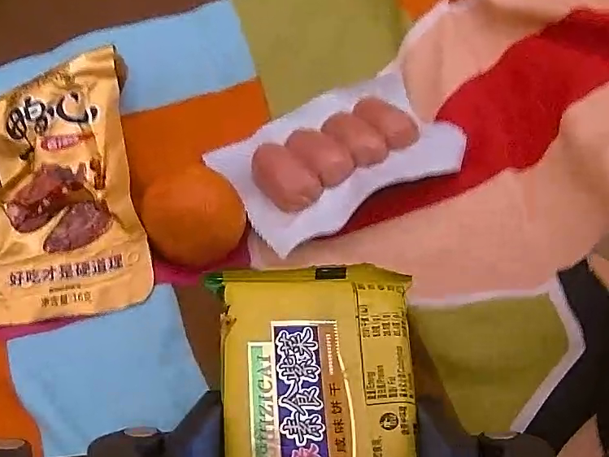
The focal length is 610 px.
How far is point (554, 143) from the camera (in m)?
0.230
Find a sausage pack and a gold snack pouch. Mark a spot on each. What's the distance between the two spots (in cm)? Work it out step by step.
Sausage pack: pixel (338, 153), depth: about 21.5 cm
Gold snack pouch: pixel (61, 191), depth: about 19.7 cm
Gap across the image: about 9.8 cm
Depth gap = 21.5 - 19.7 = 1.8 cm
Straight-line distance = sqrt(gap across the image^2 + depth gap^2) = sqrt(9.8^2 + 1.8^2) = 10.0 cm
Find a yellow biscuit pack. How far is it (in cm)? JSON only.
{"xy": [321, 417], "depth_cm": 14.2}
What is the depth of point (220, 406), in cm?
14.0
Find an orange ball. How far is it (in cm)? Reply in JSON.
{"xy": [189, 215], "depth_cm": 19.9}
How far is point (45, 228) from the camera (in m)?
0.198
